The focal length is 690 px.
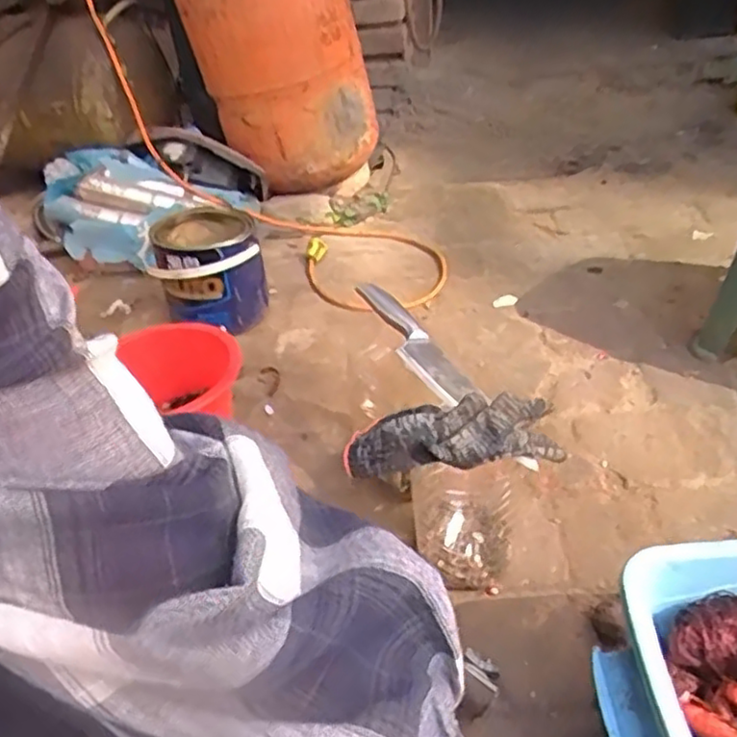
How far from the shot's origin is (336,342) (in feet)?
3.33

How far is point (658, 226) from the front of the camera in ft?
3.93

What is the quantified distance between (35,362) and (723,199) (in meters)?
1.24

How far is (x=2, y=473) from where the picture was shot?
0.651ft

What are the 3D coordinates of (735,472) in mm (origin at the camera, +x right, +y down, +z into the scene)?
(395, 112, 746)

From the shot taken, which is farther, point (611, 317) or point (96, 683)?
point (611, 317)

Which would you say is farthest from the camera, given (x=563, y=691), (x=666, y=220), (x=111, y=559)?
(x=666, y=220)

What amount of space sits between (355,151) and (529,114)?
570 millimetres

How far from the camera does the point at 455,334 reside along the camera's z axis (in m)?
1.01

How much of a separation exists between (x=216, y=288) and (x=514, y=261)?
1.636ft

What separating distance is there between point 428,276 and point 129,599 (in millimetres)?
945

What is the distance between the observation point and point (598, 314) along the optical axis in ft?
3.34

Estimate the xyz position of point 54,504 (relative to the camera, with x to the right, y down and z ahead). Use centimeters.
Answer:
(-9.2, 4.0, 20.2)

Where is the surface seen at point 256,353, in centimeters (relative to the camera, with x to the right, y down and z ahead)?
(-16.5, -2.2, 101.2)

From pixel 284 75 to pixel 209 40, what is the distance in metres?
0.16

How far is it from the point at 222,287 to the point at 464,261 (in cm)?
41.8

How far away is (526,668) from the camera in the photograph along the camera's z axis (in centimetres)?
58.3

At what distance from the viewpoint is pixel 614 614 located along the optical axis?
0.60 m

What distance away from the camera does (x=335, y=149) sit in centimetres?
134.0

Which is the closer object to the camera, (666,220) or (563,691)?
(563,691)

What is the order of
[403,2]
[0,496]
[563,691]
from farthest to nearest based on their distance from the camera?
[403,2] > [563,691] > [0,496]

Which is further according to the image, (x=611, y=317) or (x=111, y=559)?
(x=611, y=317)

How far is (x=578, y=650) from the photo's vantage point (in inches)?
23.71
